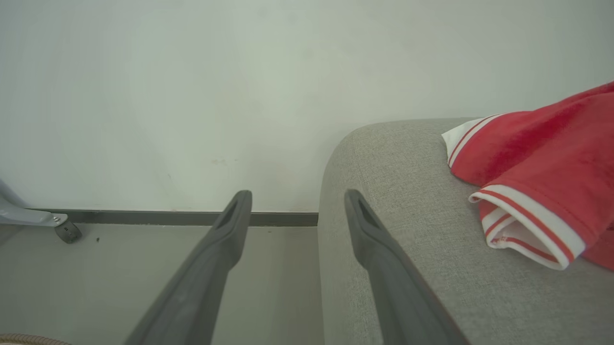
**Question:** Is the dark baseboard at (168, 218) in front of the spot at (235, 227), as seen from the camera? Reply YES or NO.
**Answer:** NO

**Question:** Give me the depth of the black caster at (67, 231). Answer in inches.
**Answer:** 23in

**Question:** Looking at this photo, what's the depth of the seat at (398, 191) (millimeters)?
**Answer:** 238mm

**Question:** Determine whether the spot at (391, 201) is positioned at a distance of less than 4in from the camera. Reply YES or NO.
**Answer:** NO

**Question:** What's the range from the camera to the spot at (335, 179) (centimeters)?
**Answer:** 34cm

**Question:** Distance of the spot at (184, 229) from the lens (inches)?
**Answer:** 25in

